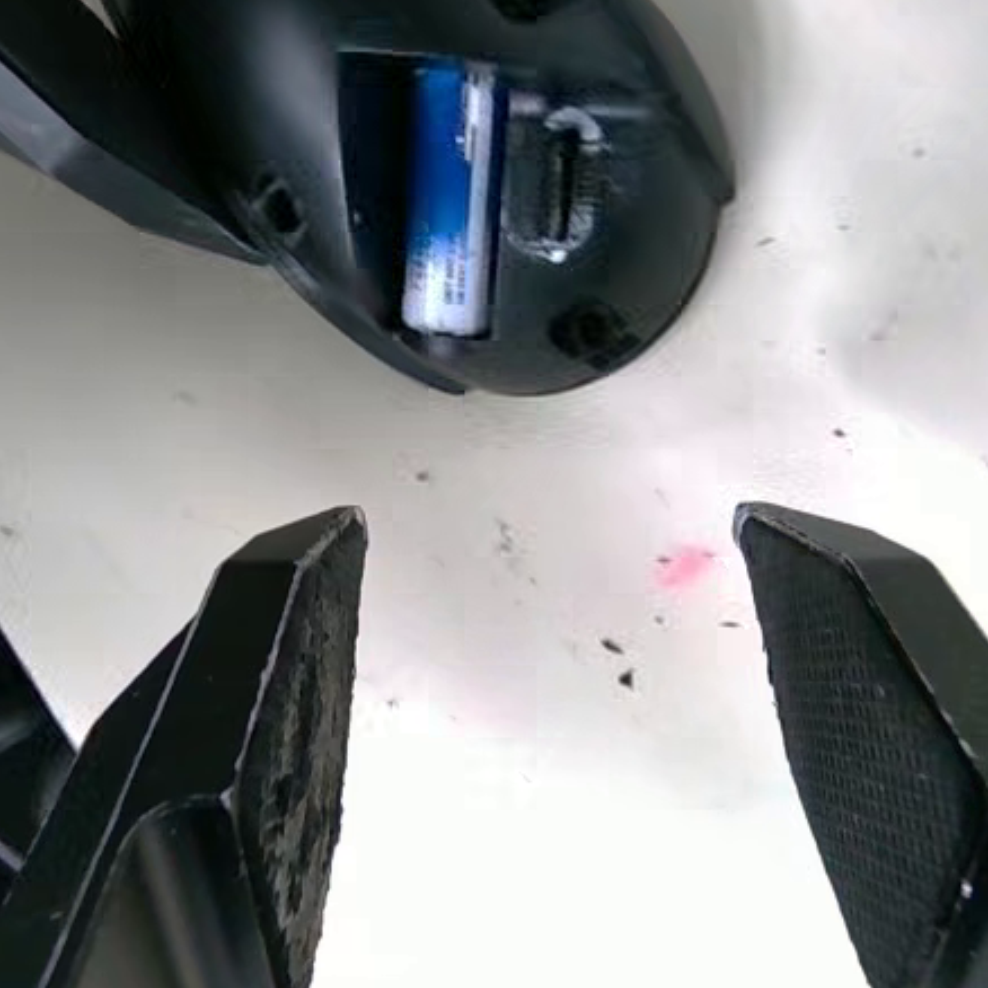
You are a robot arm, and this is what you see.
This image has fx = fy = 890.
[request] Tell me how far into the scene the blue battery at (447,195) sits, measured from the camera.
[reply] 0.110 metres.
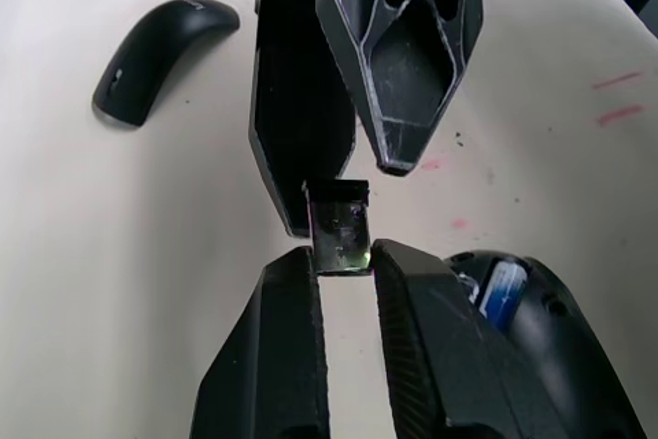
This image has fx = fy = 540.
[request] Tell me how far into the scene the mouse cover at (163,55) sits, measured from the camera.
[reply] 0.341 metres.
